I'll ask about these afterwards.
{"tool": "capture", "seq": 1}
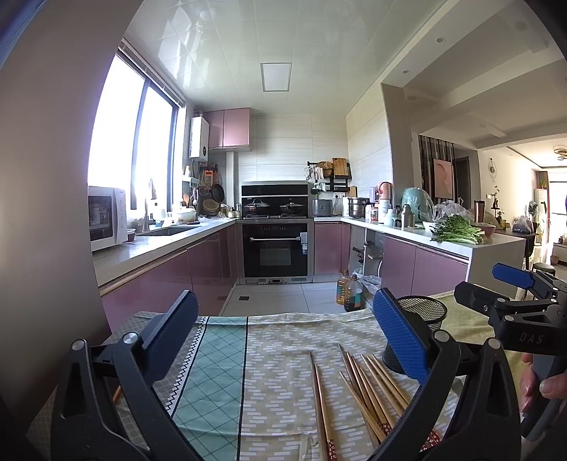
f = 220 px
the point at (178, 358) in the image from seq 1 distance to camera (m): 0.28
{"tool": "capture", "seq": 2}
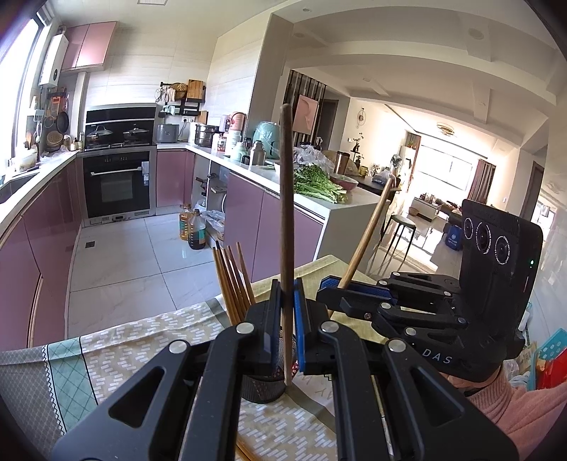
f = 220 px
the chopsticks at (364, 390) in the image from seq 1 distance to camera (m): 0.21
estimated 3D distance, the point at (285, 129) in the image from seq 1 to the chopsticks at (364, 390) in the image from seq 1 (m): 3.13
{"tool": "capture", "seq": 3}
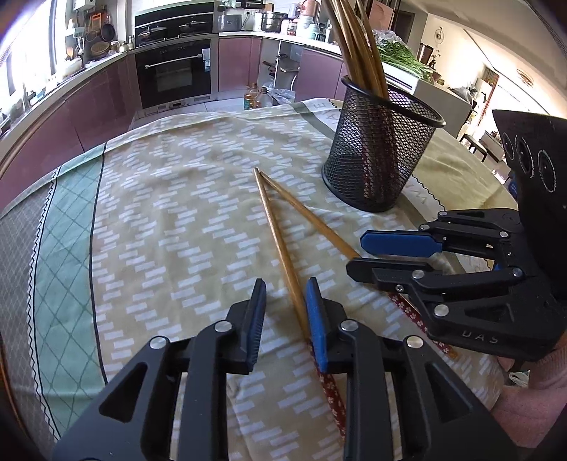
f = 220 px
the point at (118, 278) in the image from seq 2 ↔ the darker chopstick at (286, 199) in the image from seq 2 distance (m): 1.67
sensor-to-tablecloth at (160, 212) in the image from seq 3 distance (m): 0.15
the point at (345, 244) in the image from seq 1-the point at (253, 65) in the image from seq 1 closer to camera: point at (253, 65) in the image from seq 1
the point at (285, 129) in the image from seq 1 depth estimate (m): 2.88
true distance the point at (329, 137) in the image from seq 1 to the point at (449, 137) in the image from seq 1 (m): 2.45
